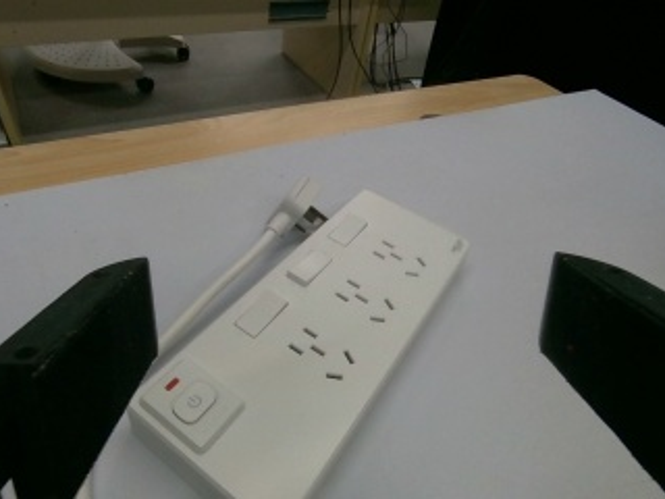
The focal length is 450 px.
Measure the straight-line distance from the spot at (181, 32) to the strip at pixel (308, 335).
A. 105 inches
B. 52 inches
=> B. 52 inches
Roughly how far is the spot at (173, 298) from the spot at (547, 119) in the actual scene?
A. 18 inches
B. 39 inches
C. 4 inches
D. 8 inches
=> A. 18 inches
At what distance from the camera does the strip at pixel (308, 335) appear?
A. 2 inches
B. 4 inches
C. 18 inches
D. 9 inches
=> D. 9 inches
Compared with the spot at (528, 246), is the spot at (185, 109) closer to the camera?
A. Yes
B. No
=> B. No
Compute the depth of the spot at (173, 298) in camera coordinates.
A. 20 inches
B. 10 inches
=> B. 10 inches
I'm trying to figure out how much farther back the spot at (547, 119) is than the spot at (393, 396). Any idea?
A. 2 inches
B. 6 inches
C. 11 inches
D. 3 inches
=> C. 11 inches
I'm trying to tell which is farther from the camera, the spot at (181, 32) or the spot at (366, 46).
A. the spot at (181, 32)
B. the spot at (366, 46)
=> B. the spot at (366, 46)
